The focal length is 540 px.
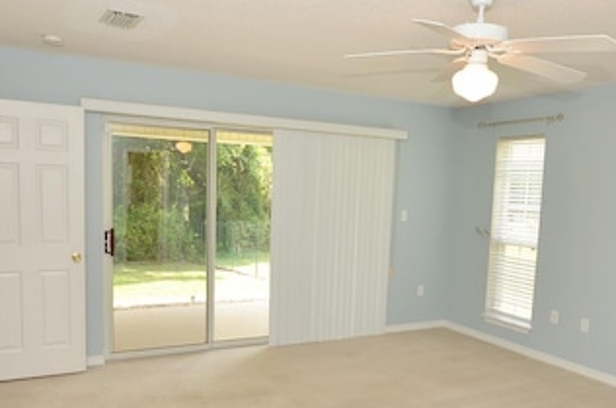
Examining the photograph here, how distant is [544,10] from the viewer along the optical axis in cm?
289

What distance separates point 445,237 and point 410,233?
1.62 ft

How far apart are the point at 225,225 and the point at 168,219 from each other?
553 millimetres

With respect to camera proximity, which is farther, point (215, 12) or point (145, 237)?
point (145, 237)

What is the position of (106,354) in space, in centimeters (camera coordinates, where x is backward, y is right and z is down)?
(-438, -168, 126)

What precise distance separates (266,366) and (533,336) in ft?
8.49

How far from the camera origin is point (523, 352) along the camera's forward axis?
515 cm

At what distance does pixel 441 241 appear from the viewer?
6.14 m

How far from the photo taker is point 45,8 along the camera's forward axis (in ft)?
10.2

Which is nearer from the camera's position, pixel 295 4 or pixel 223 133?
pixel 295 4

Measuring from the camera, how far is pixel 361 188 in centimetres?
550

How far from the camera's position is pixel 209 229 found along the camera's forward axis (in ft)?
15.9

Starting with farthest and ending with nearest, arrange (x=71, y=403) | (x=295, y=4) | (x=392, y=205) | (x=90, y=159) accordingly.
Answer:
(x=392, y=205) → (x=90, y=159) → (x=71, y=403) → (x=295, y=4)

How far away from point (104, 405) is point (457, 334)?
3.77 metres

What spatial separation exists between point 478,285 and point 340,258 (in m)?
1.59

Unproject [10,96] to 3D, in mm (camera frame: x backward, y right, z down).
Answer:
(-4072, -2224, -786)

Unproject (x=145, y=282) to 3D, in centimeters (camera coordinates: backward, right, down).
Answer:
(-492, -151, 74)

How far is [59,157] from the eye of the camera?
402cm

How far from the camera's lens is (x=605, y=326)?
4512 mm

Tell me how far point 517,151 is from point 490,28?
11.2 feet

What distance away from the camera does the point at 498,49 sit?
2.53 meters

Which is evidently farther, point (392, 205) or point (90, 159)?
point (392, 205)

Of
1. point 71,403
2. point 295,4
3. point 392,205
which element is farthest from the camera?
point 392,205
